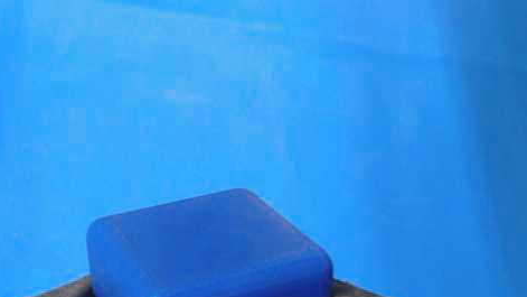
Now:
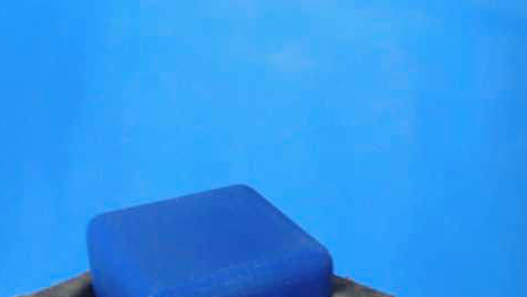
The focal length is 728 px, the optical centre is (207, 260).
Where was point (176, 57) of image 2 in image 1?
[78, 82]
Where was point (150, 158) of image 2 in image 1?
[60, 169]
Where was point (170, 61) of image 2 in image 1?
[73, 85]
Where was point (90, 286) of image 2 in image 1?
on the gripper
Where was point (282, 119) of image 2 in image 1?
[174, 130]
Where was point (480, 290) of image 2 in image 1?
[352, 264]
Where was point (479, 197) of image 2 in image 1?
[347, 186]
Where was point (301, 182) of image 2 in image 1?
[194, 182]
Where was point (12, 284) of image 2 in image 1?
out of view
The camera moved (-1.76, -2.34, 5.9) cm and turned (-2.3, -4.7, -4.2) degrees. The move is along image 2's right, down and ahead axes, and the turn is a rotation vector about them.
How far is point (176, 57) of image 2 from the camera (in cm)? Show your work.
In image 1: (78, 82)
Lens distortion: small
Corrected for the turn = (78, 82) rotated by (2.3, 4.7, 4.2) degrees = (152, 46)
Parallax in x = 152 - 176 = -24 px
Pixels from centre = 152 - 207 = -55 px
Depth = (focal length * move right - pixels from centre * move ahead) / parallax = (728 * (-1.76) - (-55) * 5.9) / (-24) = (-1281.28 - (-324.5)) / (-24) = -956.78 / (-24) = 39.9 cm
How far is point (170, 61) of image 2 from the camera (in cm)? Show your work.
In image 1: (73, 85)
Lens distortion: small
Corrected for the turn = (73, 85) rotated by (2.3, 4.7, 4.2) degrees = (147, 49)
Parallax in x = 147 - 170 = -23 px
Pixels from centre = 147 - 207 = -60 px
Depth = (focal length * move right - pixels from centre * move ahead) / parallax = (728 * (-1.76) - (-60) * 5.9) / (-23) = (-1281.28 - (-354)) / (-23) = -927.28 / (-23) = 40.3 cm
